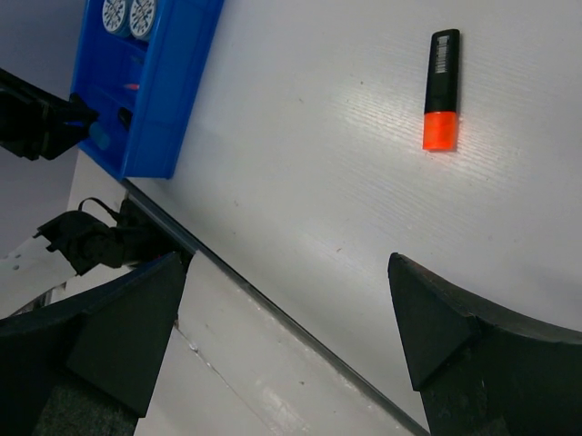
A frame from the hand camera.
Operator: distance camera pixel (502, 208)
Answer in cm.
Robot: 30.1 cm
Operator: Can you tell how far pixel (229, 16) is from the camera in cm?
Robot: 47.4 cm
Operator: For this photo, is pixel (368, 74) or pixel (296, 411) closer to the camera?
Robot: pixel (368, 74)
Operator: What's the straight distance from pixel (542, 421) over to pixel (163, 159) in cm?
Robot: 54.1 cm
